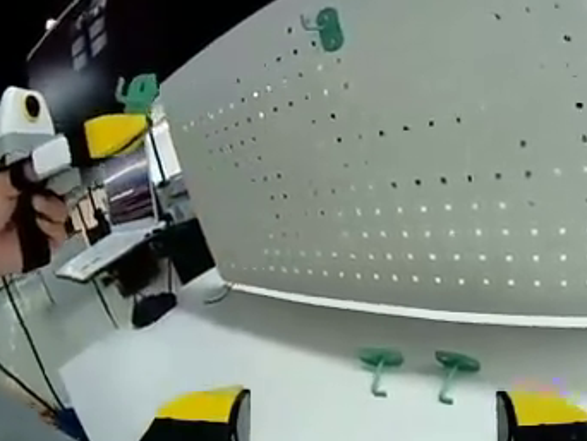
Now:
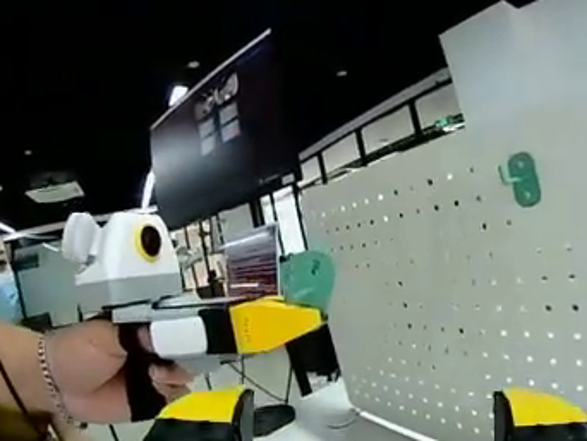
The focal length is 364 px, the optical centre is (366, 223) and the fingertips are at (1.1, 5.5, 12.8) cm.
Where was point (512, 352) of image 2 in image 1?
[361, 206]
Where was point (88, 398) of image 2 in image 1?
out of view
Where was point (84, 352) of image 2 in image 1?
out of view
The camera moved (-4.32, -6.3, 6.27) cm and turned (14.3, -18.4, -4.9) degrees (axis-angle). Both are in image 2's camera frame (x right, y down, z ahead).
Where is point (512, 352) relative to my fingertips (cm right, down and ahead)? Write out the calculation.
Same point in image 1: (361, 206)
Lens distortion: too large to triangulate
Estimated depth ≈ 31.0 cm
Right of the camera ≈ 13.8 cm
Down from the camera ≈ 12.3 cm
From the fingertips = (right, down, depth) − fingertips = (13.8, 12.3, 31.0) − (1.1, 5.5, 12.8) = (12.7, 6.8, 18.2) cm
Would closing now pinch that exact spot? no
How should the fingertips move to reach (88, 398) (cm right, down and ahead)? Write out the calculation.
Same point in image 1: out of view, so can't triangulate
Estimated depth ≈ 16.5 cm
Right of the camera ≈ -18.3 cm
Down from the camera ≈ 11.6 cm
From the fingertips = (right, down, depth) − fingertips = (-18.3, 11.6, 16.5) − (1.1, 5.5, 12.8) = (-19.4, 6.1, 3.7) cm
Would closing now pinch that exact spot? no
